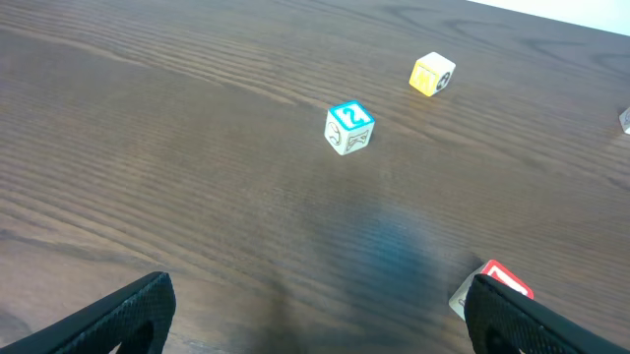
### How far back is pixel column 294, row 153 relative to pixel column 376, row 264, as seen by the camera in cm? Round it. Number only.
5

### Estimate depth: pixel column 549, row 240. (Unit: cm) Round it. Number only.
25

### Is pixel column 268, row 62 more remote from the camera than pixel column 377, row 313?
Yes.

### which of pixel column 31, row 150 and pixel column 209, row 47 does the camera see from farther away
pixel column 209, row 47

